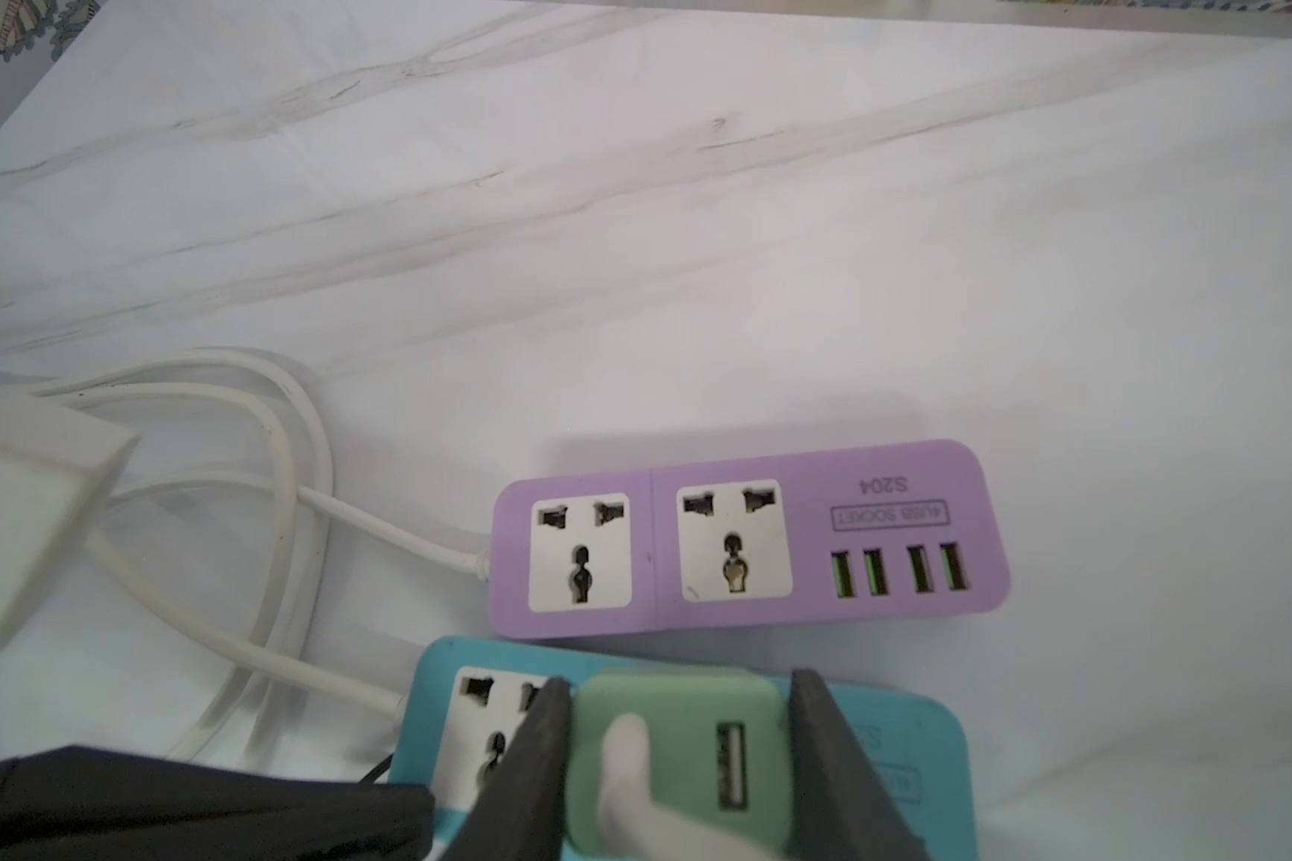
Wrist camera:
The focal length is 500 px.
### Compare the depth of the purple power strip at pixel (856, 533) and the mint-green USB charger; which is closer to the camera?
the mint-green USB charger

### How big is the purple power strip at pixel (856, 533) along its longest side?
15.5 centimeters

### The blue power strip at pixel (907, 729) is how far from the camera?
13.1 centimeters

